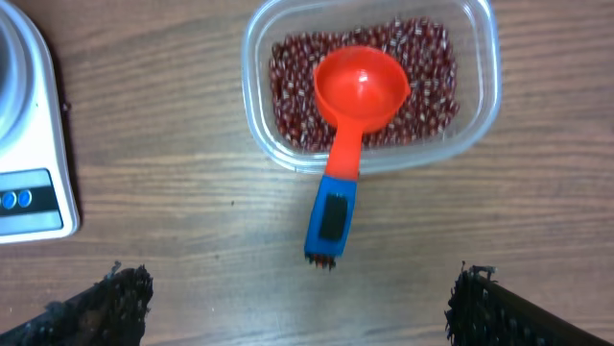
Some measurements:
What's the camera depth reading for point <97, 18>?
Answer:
about 27.6 cm
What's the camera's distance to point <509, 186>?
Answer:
about 26.2 cm
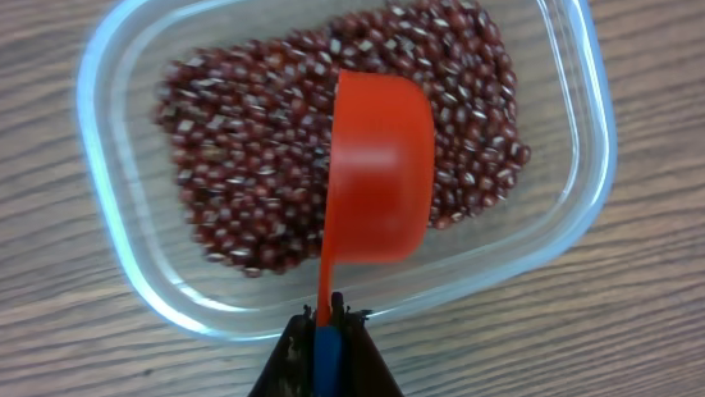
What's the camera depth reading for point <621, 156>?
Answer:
about 21.1 cm
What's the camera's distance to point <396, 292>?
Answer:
about 20.5 cm
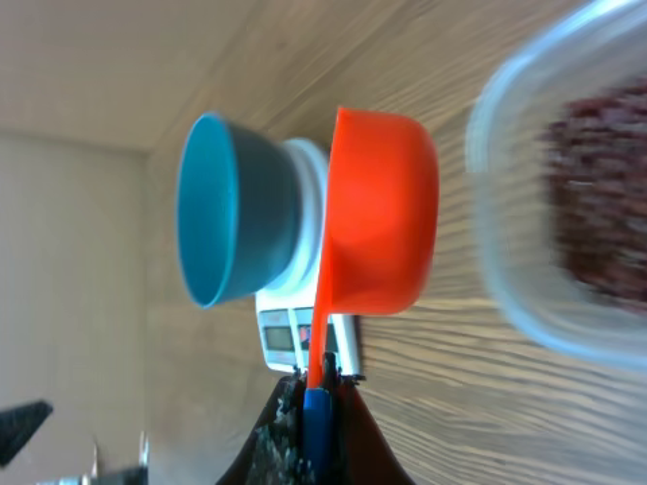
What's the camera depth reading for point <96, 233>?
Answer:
about 101.8 cm
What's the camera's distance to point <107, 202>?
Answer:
about 103.2 cm
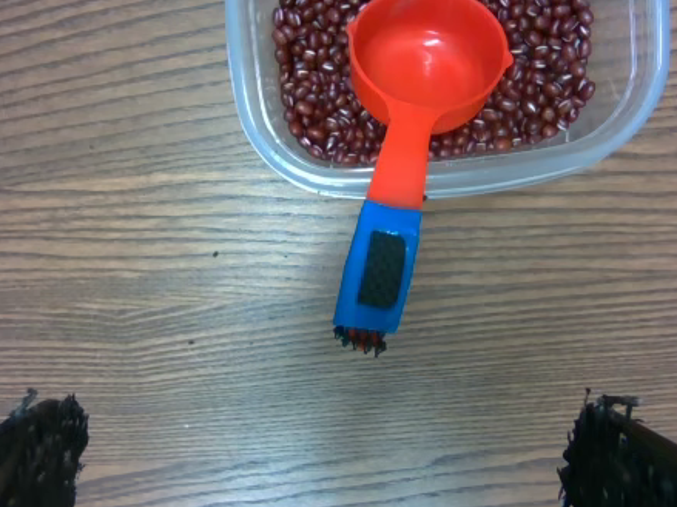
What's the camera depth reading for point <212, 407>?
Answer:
about 28.0 cm
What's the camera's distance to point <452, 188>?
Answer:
about 19.0 cm
